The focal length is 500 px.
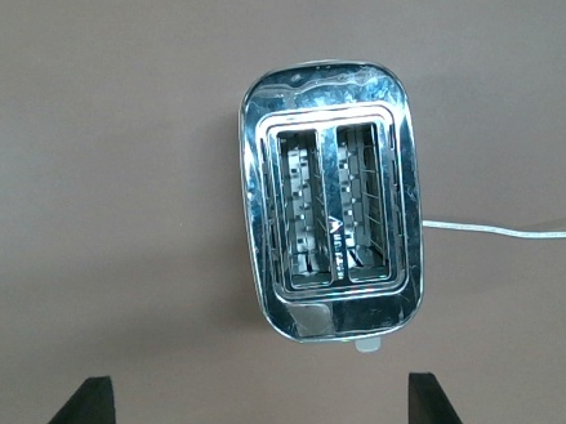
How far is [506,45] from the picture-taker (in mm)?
595

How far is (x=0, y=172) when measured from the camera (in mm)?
620

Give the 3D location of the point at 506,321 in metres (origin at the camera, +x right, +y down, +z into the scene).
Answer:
(0.284, 0.139, 0.628)

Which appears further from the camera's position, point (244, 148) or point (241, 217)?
point (241, 217)

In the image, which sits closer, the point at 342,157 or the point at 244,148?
the point at 244,148

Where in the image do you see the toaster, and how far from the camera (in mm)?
(330, 201), 441 mm

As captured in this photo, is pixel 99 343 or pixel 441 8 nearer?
pixel 441 8

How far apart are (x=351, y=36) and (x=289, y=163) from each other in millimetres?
186

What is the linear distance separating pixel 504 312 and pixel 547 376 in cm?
10.3

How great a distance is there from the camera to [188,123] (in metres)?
0.61

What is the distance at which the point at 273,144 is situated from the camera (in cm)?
42.6

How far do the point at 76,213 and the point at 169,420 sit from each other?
0.951ft

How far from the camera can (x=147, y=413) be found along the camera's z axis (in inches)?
25.46

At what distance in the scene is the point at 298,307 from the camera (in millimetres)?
441

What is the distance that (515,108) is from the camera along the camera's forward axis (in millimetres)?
602

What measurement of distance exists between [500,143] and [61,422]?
0.60 meters

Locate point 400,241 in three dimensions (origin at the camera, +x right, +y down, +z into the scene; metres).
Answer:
(0.107, 0.027, 0.451)

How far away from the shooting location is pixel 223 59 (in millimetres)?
603
